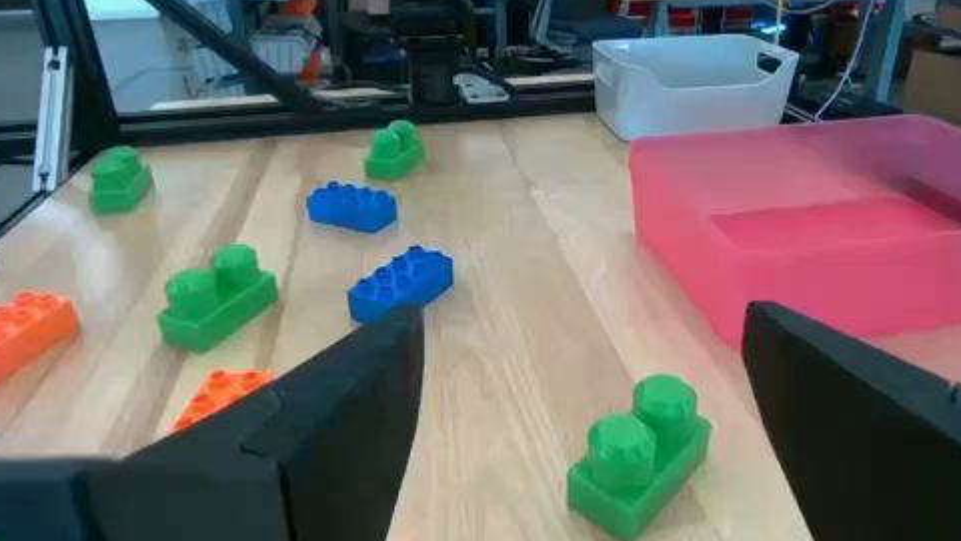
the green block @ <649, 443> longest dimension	63 mm
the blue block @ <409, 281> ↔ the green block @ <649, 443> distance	186 mm
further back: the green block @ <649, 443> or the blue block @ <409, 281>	the blue block
